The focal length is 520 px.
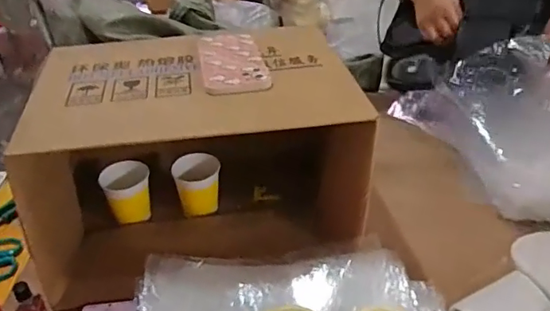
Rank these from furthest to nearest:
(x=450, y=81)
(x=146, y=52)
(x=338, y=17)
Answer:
1. (x=338, y=17)
2. (x=450, y=81)
3. (x=146, y=52)

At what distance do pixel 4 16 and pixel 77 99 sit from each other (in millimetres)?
2293

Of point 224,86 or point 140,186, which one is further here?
point 140,186

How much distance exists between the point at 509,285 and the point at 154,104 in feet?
1.53

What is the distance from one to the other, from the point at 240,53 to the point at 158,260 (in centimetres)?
29.4

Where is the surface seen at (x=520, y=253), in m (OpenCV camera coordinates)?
(0.299, 0.119, 0.643)

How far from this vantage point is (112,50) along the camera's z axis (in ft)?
2.42

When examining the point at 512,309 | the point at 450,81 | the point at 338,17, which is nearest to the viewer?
the point at 512,309

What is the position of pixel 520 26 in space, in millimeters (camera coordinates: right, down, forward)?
(426, -223, 912)

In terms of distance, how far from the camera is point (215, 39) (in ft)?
2.44

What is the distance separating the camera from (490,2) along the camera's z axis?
3.168ft

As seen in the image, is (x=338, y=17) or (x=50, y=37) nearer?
(x=50, y=37)

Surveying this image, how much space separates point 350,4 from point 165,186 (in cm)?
203.3

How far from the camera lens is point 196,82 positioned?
25.39 inches

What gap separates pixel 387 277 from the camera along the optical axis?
0.64m

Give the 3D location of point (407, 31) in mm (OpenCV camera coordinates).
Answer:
(271, -254, 1072)

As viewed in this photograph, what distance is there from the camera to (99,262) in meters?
0.75

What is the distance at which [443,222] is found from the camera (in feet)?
2.82

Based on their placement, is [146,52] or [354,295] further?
[146,52]

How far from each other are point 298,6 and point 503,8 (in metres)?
1.84

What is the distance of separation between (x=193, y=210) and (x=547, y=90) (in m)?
0.63

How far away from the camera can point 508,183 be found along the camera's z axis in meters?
0.79

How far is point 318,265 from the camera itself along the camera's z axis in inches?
25.32
